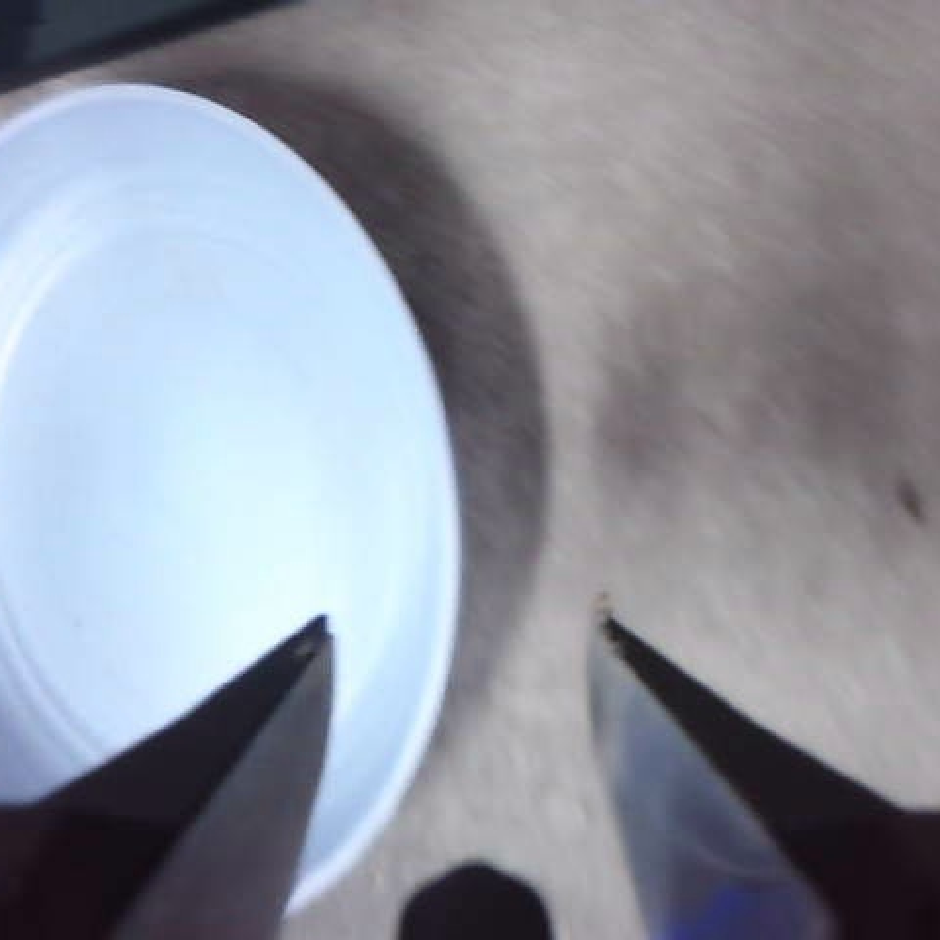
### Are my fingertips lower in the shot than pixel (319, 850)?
no

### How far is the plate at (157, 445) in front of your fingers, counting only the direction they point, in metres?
0.12

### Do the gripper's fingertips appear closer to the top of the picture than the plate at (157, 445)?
no

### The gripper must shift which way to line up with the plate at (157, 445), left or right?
left

